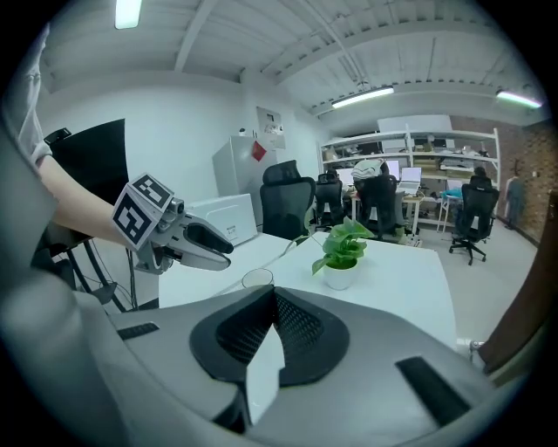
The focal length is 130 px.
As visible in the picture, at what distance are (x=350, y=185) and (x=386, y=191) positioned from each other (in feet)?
4.233

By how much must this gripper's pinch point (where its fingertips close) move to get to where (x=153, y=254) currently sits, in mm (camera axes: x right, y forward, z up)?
(-160, 36, 7)

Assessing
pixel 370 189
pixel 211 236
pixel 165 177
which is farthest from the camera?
pixel 370 189

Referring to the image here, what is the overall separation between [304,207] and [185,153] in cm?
132.1

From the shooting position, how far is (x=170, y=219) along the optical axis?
0.167 m

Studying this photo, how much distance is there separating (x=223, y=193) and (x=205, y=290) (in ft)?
3.688

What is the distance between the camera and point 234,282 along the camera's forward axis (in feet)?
1.365

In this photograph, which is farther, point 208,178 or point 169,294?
point 208,178

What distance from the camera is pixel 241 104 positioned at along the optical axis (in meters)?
1.410

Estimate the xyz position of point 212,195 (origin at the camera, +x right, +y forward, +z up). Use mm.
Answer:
(-711, 1419, 294)

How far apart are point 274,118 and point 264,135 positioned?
392mm

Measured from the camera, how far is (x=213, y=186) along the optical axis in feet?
4.616

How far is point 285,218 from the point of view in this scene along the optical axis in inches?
39.94

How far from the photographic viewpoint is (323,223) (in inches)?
99.27

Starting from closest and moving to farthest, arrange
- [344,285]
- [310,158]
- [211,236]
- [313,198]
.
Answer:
[211,236] < [344,285] < [313,198] < [310,158]

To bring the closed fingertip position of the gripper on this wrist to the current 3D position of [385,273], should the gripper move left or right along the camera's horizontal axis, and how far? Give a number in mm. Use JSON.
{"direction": "right", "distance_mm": 359}

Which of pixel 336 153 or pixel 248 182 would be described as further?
pixel 336 153

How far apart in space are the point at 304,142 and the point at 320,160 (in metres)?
0.688

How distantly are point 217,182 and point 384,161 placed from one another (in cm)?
182.2

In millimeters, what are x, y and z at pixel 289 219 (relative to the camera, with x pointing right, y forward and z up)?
(118, 993, 15)

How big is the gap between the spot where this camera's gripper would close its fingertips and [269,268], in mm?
390

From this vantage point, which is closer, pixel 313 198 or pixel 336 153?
pixel 313 198

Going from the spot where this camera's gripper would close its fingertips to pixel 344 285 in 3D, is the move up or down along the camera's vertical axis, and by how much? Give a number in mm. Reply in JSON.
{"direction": "down", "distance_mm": 124}

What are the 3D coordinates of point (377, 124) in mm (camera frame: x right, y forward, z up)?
(2874, 2624, 2719)

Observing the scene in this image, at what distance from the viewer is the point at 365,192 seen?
1.379 m

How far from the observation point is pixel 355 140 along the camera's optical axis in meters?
2.372

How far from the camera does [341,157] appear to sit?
3102 mm
